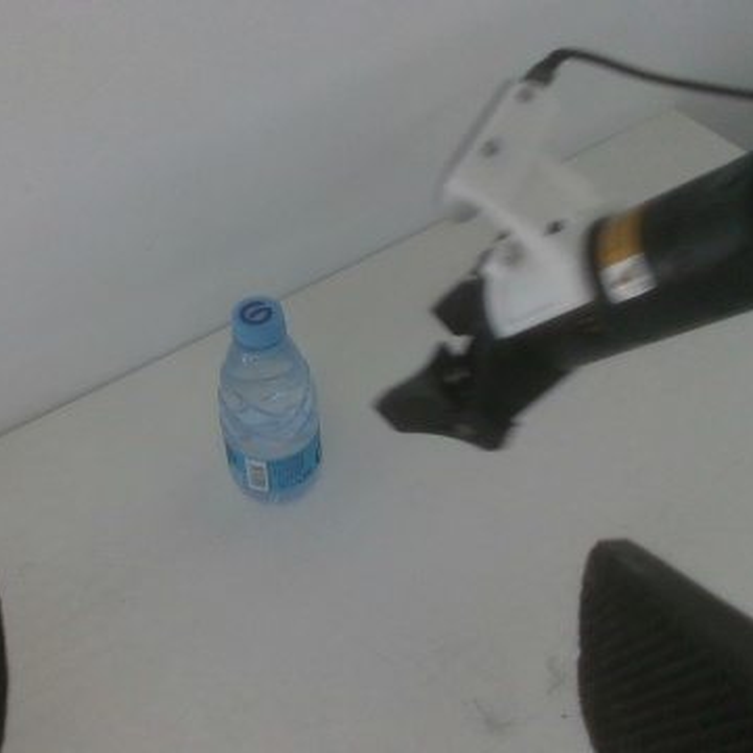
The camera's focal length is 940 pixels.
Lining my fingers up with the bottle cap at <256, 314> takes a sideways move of 0.5 cm to the left.
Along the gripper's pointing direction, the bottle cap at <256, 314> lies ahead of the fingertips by 42.7 cm.
